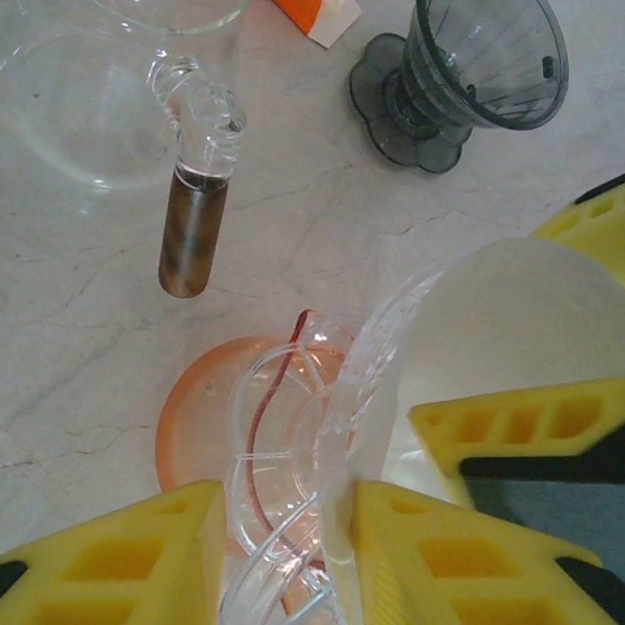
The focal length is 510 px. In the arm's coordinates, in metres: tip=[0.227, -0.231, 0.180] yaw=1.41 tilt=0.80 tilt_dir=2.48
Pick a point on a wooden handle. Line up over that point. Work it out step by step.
Wooden handle: at (193, 235)
Spot straight below the gripper: (131, 463)
Offset right in the image ≈ 0.006 m
Offset up in the image ≈ 0.087 m
Image right, in the arm's axes = (cos(yaw), sin(yaw)) = (cos(1.41), sin(1.41)) = (0.160, 0.987)
Image up, in the arm's axes = (-sin(yaw), cos(yaw)) = (-0.987, 0.160)
Move = offset right × image right + offset up × image up = 0.006 × (0.160, 0.987) + 0.087 × (-0.987, 0.160) = (-0.085, 0.020) m
Goal = tip + move = (0.227, -0.231) + (-0.085, 0.020) = (0.142, -0.211) m
Length of the move = √((-0.085)² + 0.020²) = 0.087 m
Already lined up (within 0.02 m)? 0.087 ≥ 0.02, so no
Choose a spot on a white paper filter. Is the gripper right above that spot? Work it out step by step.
White paper filter: at (529, 326)
Spot straight below the gripper: (131, 463)
Offset right in the image ≈ 0.070 m
Offset up in the image ≈ 0.040 m
Image right, in the arm's axes = (cos(yaw), sin(yaw)) = (cos(1.41), sin(1.41)) = (0.160, 0.987)
Image up, in the arm's axes = (-sin(yaw), cos(yaw)) = (-0.987, 0.160)
Move = offset right × image right + offset up × image up = 0.070 × (0.160, 0.987) + 0.040 × (-0.987, 0.160) = (-0.028, 0.075) m
Goal = tip + move = (0.227, -0.231) + (-0.028, 0.075) = (0.199, -0.156) m
Length of the move = √((-0.028)² + 0.075²) = 0.080 m
Lined up (within 0.02 m)? 0.080 ≥ 0.02, so no
